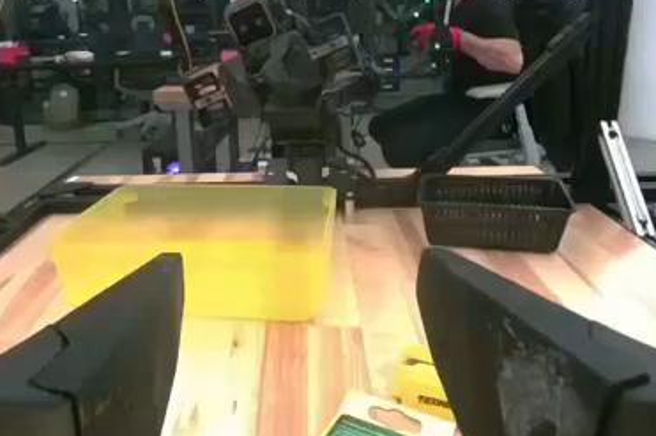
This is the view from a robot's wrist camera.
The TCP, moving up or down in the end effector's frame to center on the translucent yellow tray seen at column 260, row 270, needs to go 18 centimetres down.
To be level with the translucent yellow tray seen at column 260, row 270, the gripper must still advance 32 centimetres.
